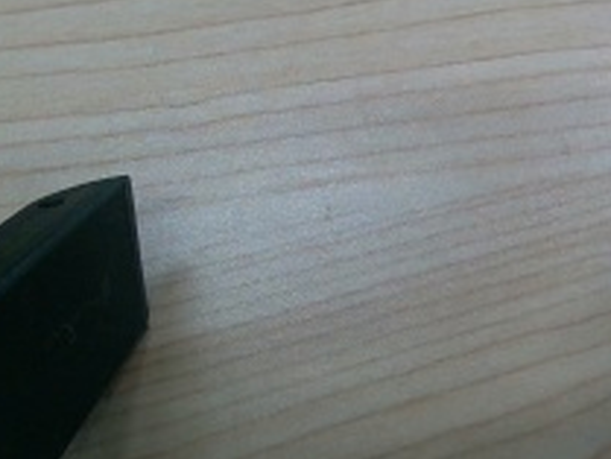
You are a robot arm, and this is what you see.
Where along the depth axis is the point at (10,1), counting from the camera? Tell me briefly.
The camera is separated from the point at (10,1) by 13.0 centimetres.
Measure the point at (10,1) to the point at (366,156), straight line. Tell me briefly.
The distance of the point at (10,1) from the point at (366,156) is about 7.8 centimetres.
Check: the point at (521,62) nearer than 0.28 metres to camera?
Yes.
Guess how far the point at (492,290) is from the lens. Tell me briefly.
The camera sees the point at (492,290) at a depth of 10.0 centimetres.
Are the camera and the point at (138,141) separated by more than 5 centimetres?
Yes.
